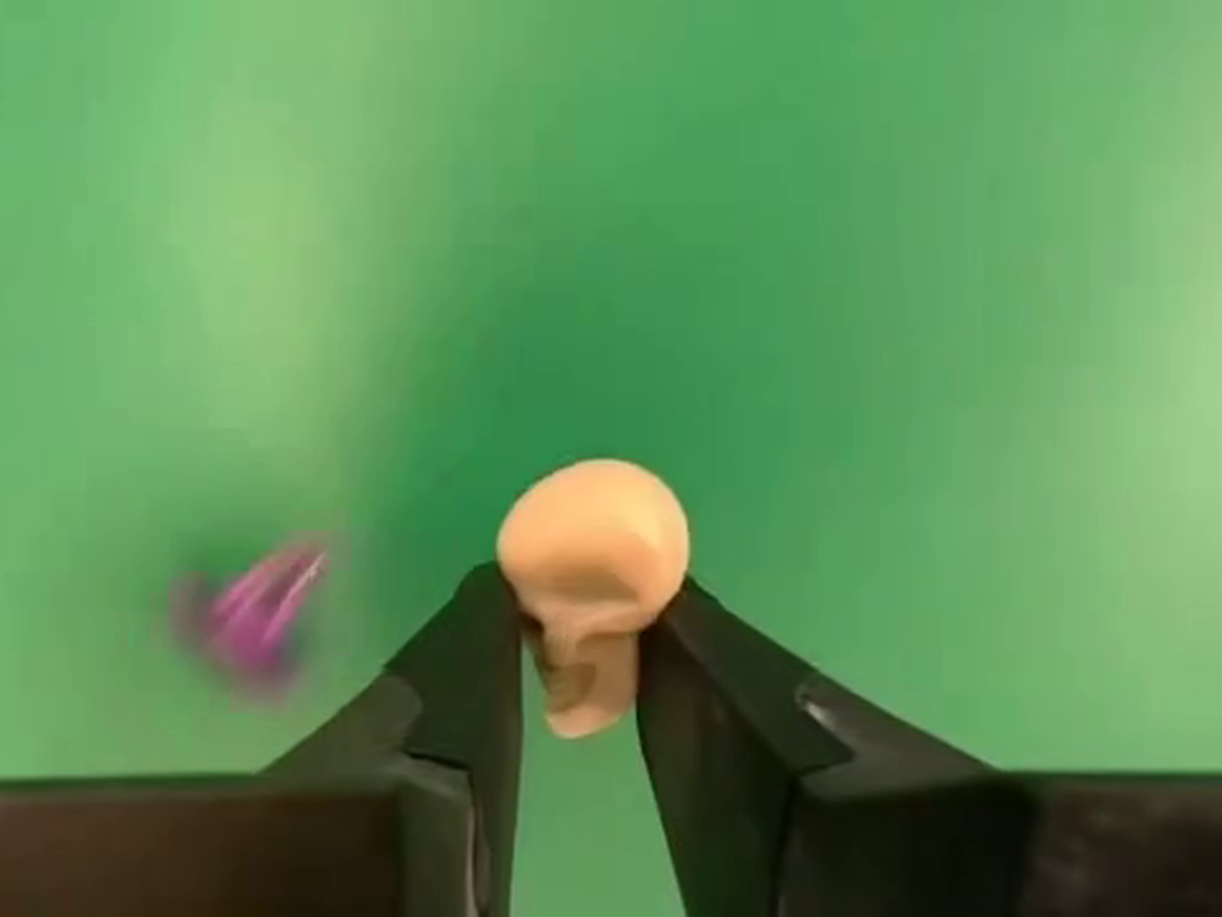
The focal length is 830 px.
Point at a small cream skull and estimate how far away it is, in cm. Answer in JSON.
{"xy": [594, 546], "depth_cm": 8.9}
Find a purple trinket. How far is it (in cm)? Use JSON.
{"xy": [260, 612], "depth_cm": 12.2}
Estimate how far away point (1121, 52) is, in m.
0.11
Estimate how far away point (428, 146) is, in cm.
11.5
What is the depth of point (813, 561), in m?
0.12
